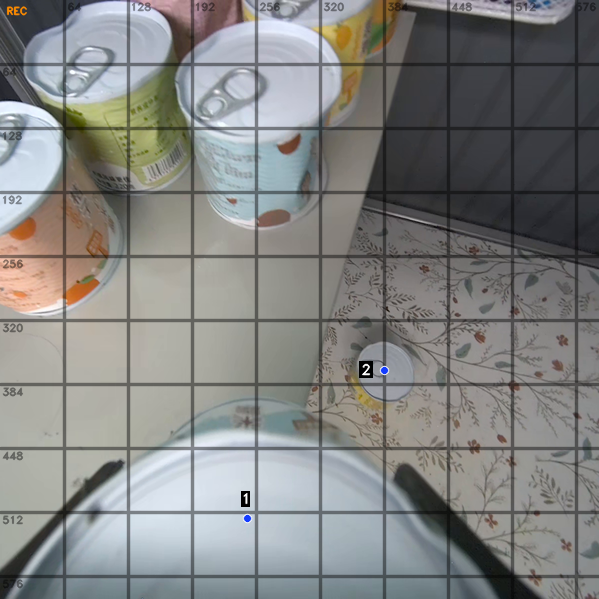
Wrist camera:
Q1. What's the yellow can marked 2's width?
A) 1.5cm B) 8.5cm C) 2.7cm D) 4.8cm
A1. B

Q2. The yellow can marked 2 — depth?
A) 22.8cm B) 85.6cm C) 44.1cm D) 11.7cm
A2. C

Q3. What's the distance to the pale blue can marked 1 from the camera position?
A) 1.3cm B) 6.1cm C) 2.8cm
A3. B

